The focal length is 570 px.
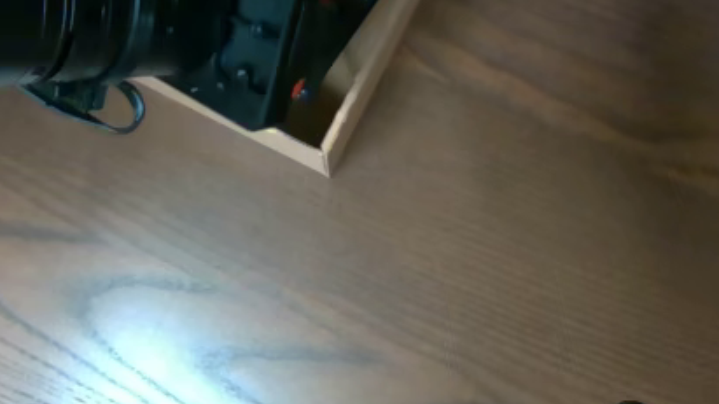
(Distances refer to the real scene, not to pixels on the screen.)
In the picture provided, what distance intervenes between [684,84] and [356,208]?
0.225 meters

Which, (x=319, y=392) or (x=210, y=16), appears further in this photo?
(x=319, y=392)

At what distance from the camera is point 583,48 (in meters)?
0.377

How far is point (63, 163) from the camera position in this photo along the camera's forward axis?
1.181 ft

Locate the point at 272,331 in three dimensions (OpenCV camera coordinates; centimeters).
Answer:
(-5.7, 8.4, 35.9)

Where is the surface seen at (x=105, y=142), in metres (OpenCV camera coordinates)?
(-0.165, -0.038, 0.362)

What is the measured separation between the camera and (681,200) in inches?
14.70

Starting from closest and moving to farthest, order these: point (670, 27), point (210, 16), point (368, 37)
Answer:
point (210, 16), point (368, 37), point (670, 27)

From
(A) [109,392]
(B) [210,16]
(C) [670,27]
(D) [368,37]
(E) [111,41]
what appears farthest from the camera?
(C) [670,27]

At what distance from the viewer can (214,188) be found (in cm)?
36.3

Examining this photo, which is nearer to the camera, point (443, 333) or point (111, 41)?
point (111, 41)

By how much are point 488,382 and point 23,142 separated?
33.9 cm

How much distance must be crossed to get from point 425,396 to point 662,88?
24.8cm

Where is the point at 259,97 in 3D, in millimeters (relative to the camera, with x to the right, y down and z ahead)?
(-33, -34, 186)

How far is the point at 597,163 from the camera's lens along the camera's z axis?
0.373 metres

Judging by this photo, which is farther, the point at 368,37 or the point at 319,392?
the point at 319,392

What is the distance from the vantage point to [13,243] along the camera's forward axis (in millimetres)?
356

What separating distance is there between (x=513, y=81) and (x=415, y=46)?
0.067 meters

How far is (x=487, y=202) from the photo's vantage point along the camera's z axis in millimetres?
369

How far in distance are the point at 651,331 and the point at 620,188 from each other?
94mm

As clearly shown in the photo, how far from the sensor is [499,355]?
0.363m

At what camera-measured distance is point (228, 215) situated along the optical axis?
0.362 metres

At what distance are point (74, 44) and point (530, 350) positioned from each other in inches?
12.54
